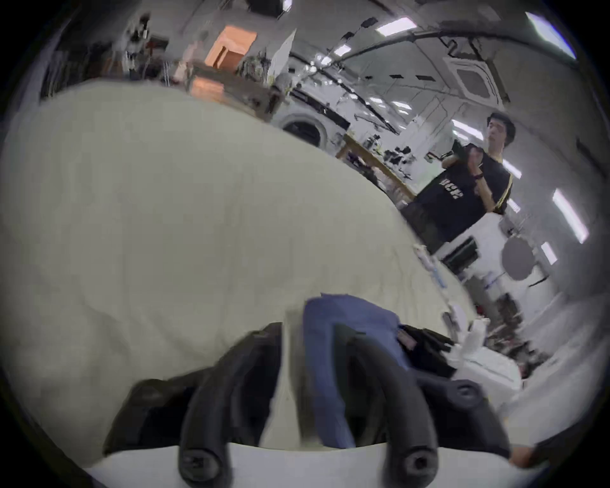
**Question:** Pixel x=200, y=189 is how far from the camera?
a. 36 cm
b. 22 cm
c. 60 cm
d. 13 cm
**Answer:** b.

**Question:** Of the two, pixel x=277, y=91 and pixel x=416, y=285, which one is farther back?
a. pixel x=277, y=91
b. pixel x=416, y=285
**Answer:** a.

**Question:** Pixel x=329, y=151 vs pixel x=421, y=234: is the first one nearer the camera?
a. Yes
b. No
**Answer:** b.

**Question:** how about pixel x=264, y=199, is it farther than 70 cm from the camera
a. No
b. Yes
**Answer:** a.

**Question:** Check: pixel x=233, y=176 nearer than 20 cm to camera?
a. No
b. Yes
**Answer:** a.

